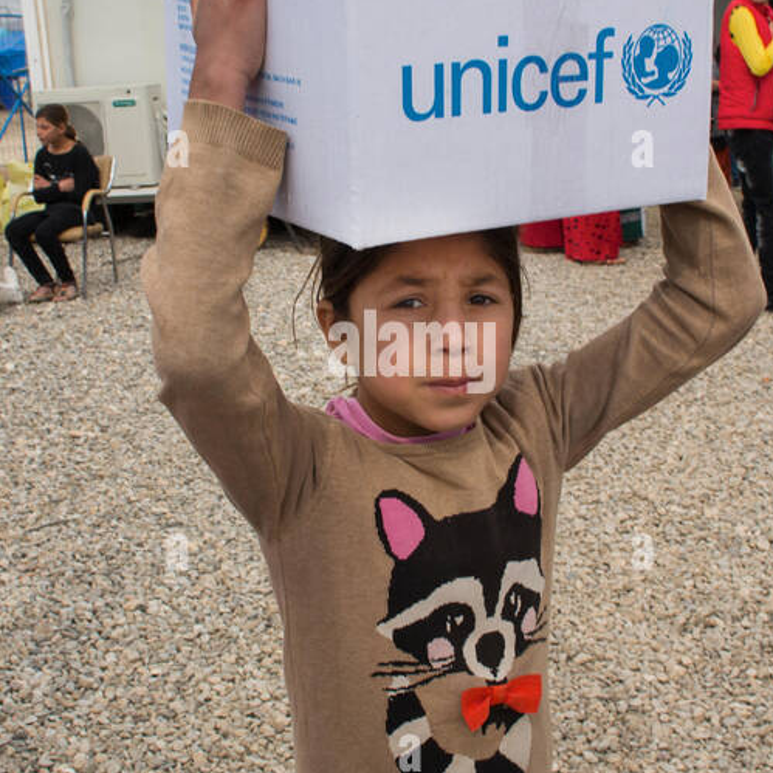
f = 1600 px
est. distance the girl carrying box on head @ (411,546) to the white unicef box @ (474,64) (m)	0.42
